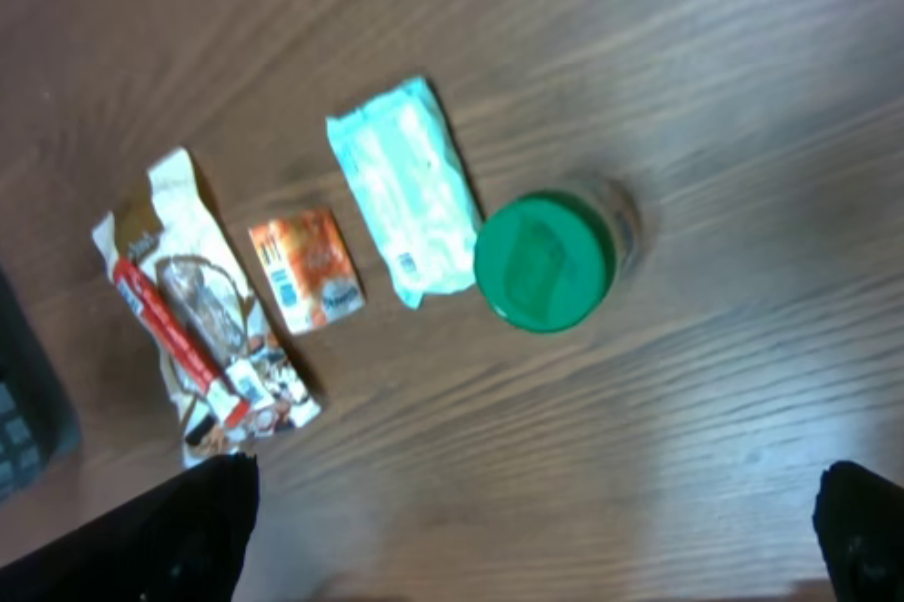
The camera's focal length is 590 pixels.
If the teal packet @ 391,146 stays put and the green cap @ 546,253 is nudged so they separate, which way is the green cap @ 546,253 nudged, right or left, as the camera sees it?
right
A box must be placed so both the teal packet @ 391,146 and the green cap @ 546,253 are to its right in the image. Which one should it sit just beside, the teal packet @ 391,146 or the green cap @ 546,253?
the teal packet
